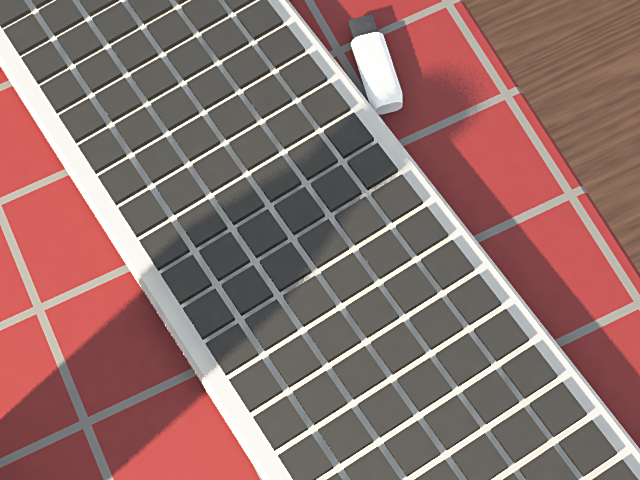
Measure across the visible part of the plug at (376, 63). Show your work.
Real size ~ 1.5 cm
Opposite edges: (359, 69), (390, 59)
Apparent size = sqrt((390 - 359)**2 + (69 - 59)**2) = 33 px
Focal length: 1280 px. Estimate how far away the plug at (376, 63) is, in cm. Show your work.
Depth = focal length * real size / apparent size = 1280 * 1.5 / 33 = 58.2 cm
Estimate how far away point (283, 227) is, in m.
0.553
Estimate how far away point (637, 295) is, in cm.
54.3
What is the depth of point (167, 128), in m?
0.576
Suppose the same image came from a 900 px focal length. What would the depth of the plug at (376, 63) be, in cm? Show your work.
Depth = focal length * real size / apparent size = 900 * 1.5 / 33 = 40.9 cm
